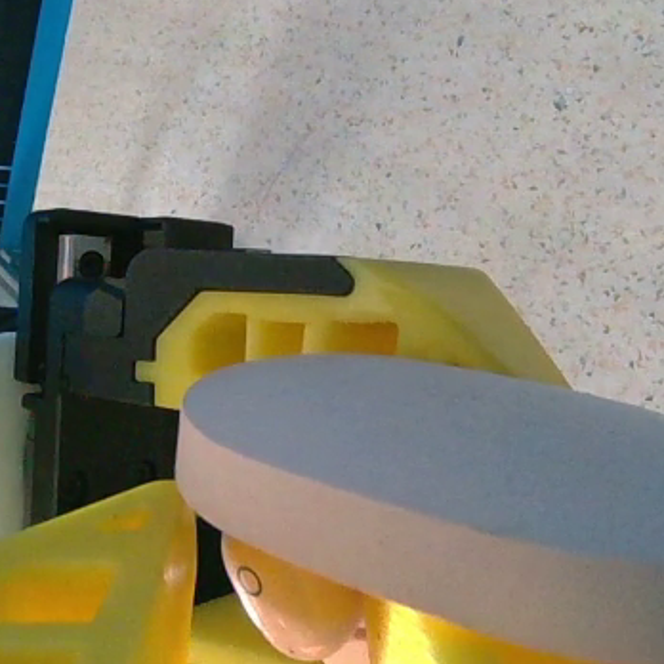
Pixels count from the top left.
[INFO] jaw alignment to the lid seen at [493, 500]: Right 1 inch; up 1 inch.
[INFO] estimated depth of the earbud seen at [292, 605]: 3 inches.
